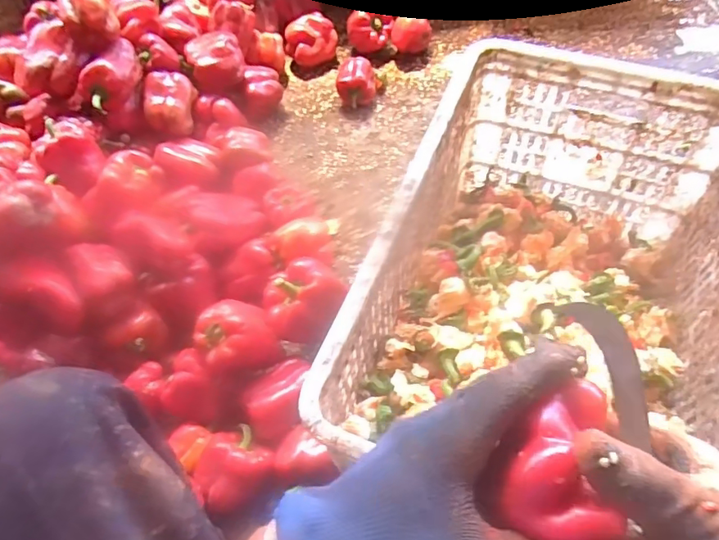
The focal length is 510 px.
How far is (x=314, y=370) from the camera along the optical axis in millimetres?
419

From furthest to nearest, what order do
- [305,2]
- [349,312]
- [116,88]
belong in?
1. [305,2]
2. [116,88]
3. [349,312]

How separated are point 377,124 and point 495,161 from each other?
0.299m

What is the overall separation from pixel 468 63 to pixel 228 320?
16.61 inches

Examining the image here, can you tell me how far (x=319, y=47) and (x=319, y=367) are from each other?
0.841 meters

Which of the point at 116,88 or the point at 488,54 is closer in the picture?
the point at 488,54

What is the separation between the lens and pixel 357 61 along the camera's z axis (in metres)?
0.997

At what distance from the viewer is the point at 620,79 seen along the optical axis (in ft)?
1.983

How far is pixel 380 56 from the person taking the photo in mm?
1091

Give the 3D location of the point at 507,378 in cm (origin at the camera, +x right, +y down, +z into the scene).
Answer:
(7.5, 5.5, 26.0)

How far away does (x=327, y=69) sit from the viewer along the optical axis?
110.0cm

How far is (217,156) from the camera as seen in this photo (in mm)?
898

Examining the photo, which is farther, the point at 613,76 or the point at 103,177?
the point at 103,177

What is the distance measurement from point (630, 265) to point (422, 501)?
59.1 centimetres

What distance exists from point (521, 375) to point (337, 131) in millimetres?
813

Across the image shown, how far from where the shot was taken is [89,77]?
33.19 inches

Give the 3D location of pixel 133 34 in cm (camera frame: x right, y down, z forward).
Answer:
(-39.1, -40.6, 90.6)

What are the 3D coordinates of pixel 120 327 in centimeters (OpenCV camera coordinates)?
(-33.4, 8.1, 71.7)

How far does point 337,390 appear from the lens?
47.6 cm

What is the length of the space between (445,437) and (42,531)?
0.218m

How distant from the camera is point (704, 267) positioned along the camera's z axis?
606 mm

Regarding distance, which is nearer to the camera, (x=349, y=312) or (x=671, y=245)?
(x=349, y=312)

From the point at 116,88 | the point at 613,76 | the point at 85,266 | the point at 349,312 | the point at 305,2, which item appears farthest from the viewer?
the point at 305,2
